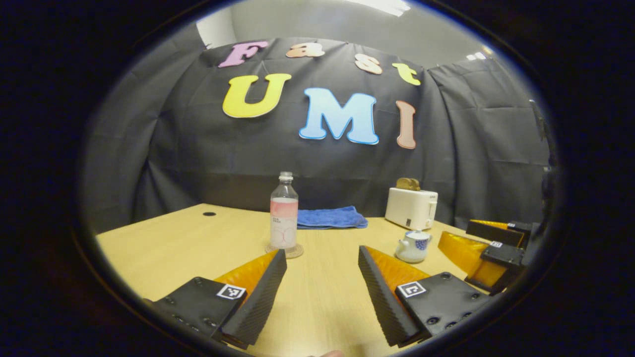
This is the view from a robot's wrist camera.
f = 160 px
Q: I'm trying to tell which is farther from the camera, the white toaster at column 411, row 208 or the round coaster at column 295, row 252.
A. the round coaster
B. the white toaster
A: B
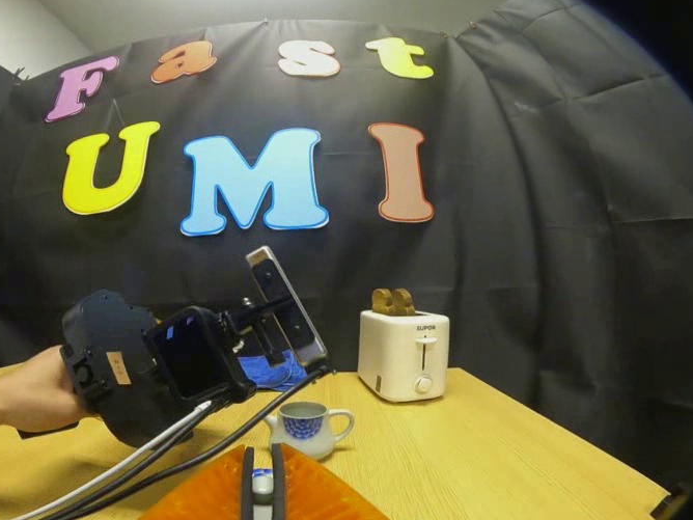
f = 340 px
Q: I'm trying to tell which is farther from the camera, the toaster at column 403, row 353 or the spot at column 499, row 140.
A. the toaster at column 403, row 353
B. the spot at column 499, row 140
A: B
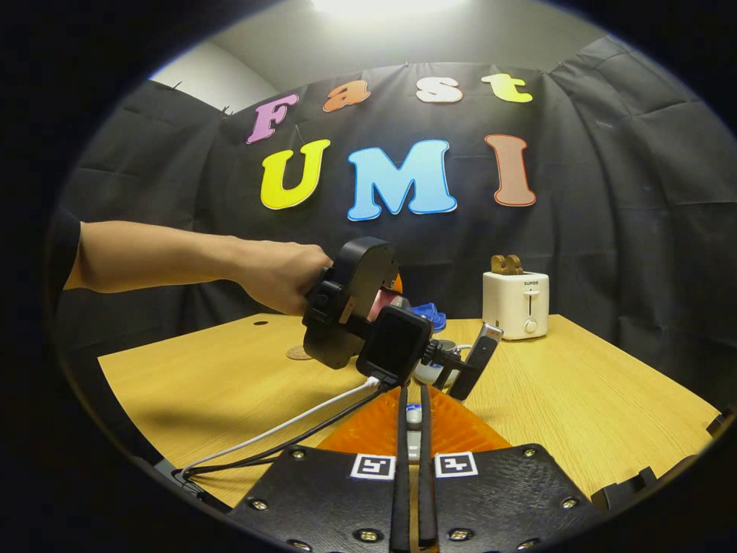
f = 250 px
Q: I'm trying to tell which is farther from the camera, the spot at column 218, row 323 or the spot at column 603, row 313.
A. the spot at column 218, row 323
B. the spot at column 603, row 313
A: A
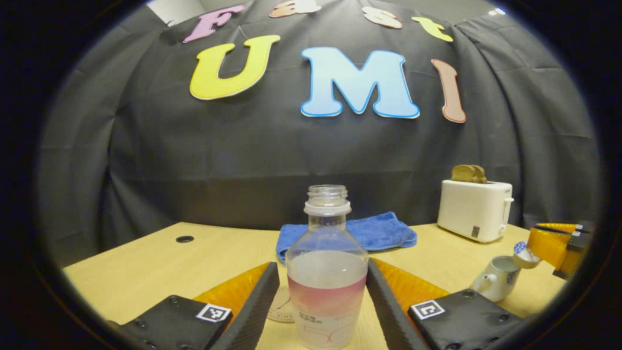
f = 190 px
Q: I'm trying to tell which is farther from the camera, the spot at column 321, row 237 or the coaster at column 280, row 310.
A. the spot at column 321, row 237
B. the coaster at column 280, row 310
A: B
